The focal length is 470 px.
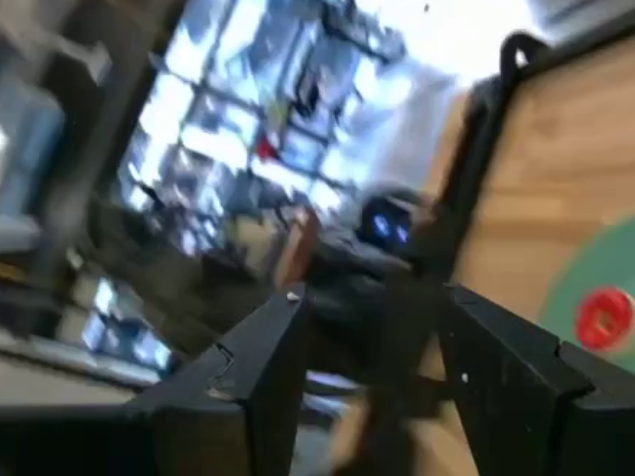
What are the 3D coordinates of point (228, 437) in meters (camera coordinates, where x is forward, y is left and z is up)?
(0.053, 0.010, -0.022)

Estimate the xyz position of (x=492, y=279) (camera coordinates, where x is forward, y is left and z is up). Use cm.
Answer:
(50.6, -19.1, -4.5)

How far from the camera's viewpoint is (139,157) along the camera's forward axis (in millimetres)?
4011

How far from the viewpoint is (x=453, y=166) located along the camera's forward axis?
0.642 metres

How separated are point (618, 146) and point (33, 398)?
3407mm

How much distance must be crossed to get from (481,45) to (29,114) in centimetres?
320.9

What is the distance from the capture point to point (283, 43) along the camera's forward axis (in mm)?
4295

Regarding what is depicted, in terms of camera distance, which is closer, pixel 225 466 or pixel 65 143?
pixel 225 466

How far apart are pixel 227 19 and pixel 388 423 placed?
435.6 cm

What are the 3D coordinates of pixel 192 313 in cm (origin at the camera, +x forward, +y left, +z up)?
(33.0, 8.6, -5.2)

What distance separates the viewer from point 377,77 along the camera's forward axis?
438.4cm

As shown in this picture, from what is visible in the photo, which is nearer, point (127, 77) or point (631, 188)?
point (631, 188)

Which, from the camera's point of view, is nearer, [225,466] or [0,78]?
[225,466]

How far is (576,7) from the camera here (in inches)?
79.29

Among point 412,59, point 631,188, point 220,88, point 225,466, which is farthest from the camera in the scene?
point 220,88

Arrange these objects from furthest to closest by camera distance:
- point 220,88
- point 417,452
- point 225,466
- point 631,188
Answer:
point 220,88 > point 417,452 > point 631,188 > point 225,466

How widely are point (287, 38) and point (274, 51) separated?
18.2 centimetres

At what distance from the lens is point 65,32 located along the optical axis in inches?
155.56

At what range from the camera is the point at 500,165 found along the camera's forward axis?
572mm

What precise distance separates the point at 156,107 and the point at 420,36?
2.316 m

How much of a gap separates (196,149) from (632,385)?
13.990 feet

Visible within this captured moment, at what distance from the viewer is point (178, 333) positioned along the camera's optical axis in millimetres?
334

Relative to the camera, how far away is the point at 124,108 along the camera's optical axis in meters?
3.996
